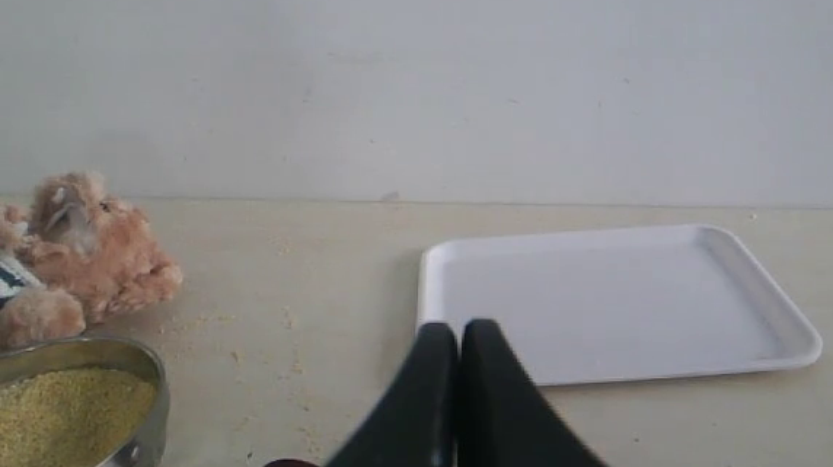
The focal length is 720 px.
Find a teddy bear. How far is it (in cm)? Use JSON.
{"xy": [82, 261], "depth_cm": 51.9}
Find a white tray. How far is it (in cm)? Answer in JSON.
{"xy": [664, 301], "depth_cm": 53.5}
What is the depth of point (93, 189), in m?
0.534
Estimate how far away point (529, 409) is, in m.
0.088
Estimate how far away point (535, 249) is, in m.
0.617
